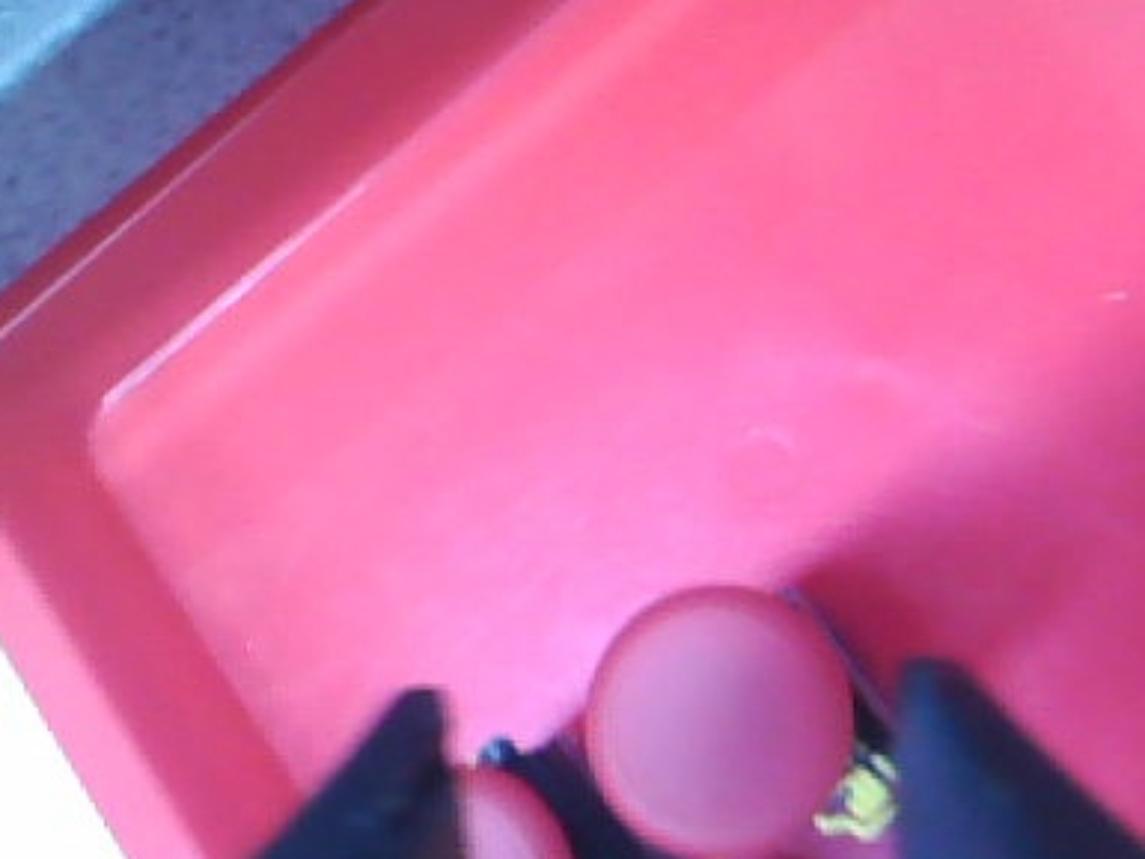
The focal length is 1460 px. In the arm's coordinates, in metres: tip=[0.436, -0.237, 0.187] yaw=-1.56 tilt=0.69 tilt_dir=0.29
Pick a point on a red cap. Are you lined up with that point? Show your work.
Red cap: at (718, 717)
Going straight down, the gripper lands at: (843, 806)
Gap right in the picture ≈ -0.017 m
Gap up in the picture ≈ 0.012 m
Picture right, in the arm's axes = (cos(yaw), sin(yaw)) = (cos(-1.56), sin(-1.56)) = (0.011, -1.000)
Picture up, in the arm's axes = (-sin(yaw), cos(yaw)) = (1.000, 0.011)
Move = gap right × picture right + gap up × picture up = -0.017 × (0.011, -1.000) + 0.012 × (1.000, 0.011) = (0.012, 0.017) m
Goal = tip + move = (0.436, -0.237) + (0.012, 0.017) = (0.448, -0.220) m
Length of the move = √(0.012² + 0.017²) = 0.021 m
Lined up (within 0.02 m)? 0.021 ≥ 0.02, so no
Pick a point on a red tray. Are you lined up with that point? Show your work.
Red tray: at (997, 182)
Going straight down, the gripper lands at: (843, 806)
Gap right in the picture ≈ 0.028 m
Gap up in the picture ≈ 0.118 m
Picture right, in the arm's axes = (cos(yaw), sin(yaw)) = (cos(-1.56), sin(-1.56)) = (0.011, -1.000)
Picture up, in the arm's axes = (-sin(yaw), cos(yaw)) = (1.000, 0.011)
Move = gap right × picture right + gap up × picture up = 0.028 × (0.011, -1.000) + 0.118 × (1.000, 0.011) = (0.118, -0.027) m
Goal = tip + move = (0.436, -0.237) + (0.118, -0.027) = (0.554, -0.264) m
Length of the move = √(0.118² + (-0.027)²) = 0.121 m
Lined up (within 0.02 m)? 0.121 ≥ 0.02, so no
